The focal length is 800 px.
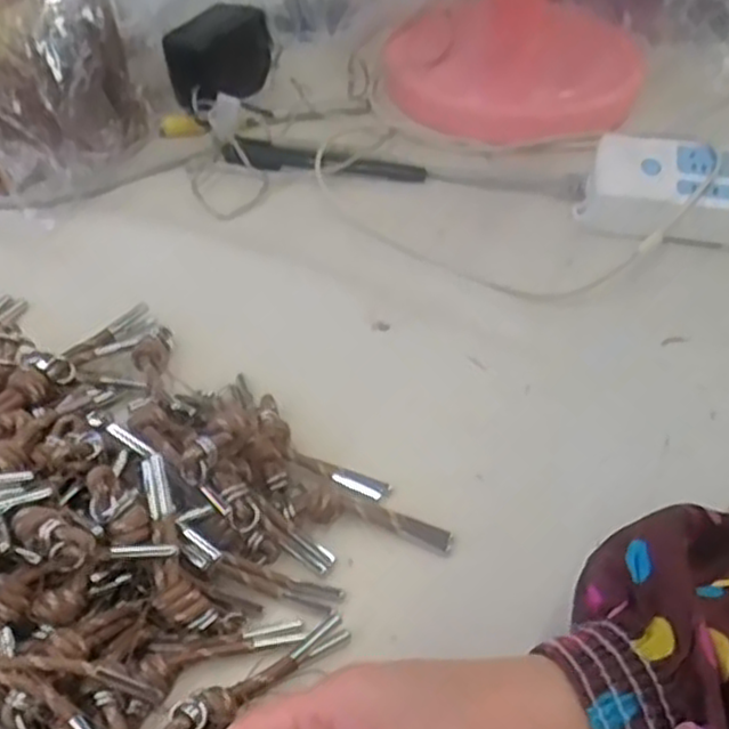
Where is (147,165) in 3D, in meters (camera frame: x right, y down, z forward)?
(-0.140, -0.126, 0.570)

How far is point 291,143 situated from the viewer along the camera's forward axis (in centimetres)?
57.3

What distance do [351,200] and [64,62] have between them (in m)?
0.186

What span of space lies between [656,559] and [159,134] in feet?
1.571

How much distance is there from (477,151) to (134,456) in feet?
1.157

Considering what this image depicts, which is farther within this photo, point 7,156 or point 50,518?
point 7,156

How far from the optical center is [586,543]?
1.141ft

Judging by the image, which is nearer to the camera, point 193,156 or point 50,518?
point 50,518

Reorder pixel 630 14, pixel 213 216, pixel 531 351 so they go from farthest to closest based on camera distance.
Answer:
pixel 630 14 → pixel 213 216 → pixel 531 351

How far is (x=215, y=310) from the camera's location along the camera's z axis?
0.461m

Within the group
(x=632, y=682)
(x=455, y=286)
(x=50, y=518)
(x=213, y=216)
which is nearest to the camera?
(x=632, y=682)

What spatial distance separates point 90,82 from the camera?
21.60 inches

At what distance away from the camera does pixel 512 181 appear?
548mm

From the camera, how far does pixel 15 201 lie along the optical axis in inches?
20.52

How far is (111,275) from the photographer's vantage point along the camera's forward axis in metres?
0.478

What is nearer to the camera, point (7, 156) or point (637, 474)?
point (637, 474)

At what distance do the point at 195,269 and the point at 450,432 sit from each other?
0.178m

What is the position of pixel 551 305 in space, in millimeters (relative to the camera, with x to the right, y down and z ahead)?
(108, -33, 462)

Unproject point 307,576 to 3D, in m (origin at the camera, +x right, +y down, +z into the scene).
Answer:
(-0.024, 0.091, 0.336)

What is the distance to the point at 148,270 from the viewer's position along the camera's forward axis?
0.478 meters

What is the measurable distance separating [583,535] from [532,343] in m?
0.121

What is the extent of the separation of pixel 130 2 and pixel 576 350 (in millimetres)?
373

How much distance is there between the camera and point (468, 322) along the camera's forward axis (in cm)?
45.3
